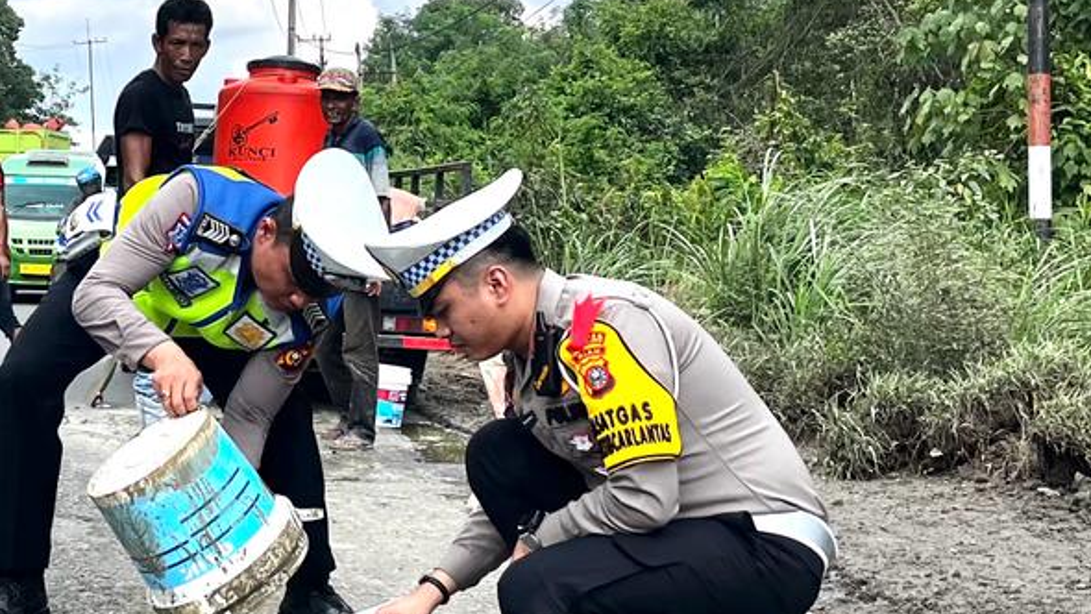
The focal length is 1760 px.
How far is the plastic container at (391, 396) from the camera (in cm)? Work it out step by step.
Opposite edges: (395, 365), (390, 429)
Actual span ≈ 36.7 cm
Span in pixels = √((395 - 390)² + (429 - 365)²) = 64 px
Depth = focal length · actual span / span in pixels = 1760 · 36.7 / 64 = 1009.3 cm
